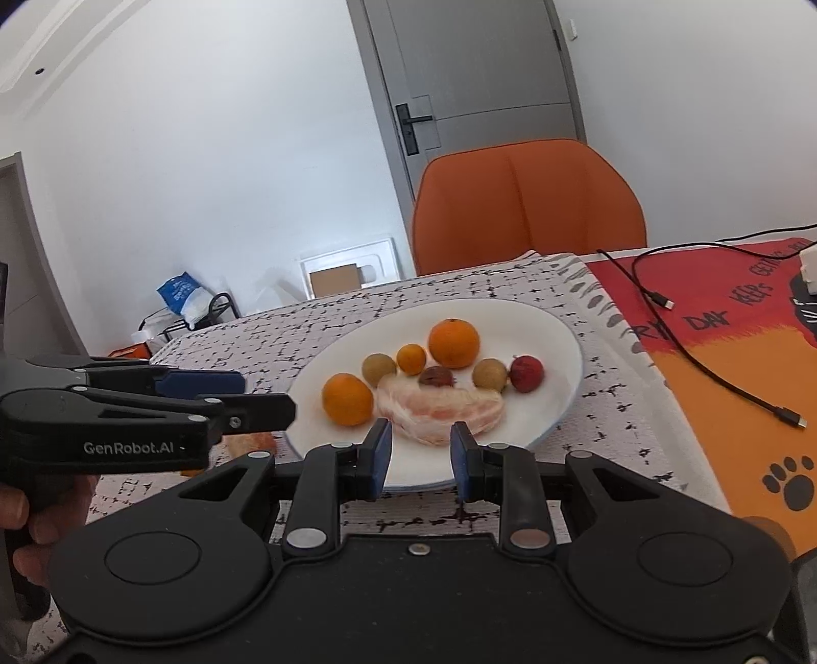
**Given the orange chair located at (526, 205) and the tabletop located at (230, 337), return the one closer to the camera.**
Looks like the tabletop.

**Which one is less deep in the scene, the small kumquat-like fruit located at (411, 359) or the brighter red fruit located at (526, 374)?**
The closer one is the brighter red fruit.

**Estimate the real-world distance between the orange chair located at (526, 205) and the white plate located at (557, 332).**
Roughly 56 cm in a straight line.

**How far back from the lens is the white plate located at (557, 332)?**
Looks like 26 cm.

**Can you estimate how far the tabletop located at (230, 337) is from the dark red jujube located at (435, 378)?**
Best guess: 38 cm.

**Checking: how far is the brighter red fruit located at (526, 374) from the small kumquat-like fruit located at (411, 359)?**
9 cm or so.

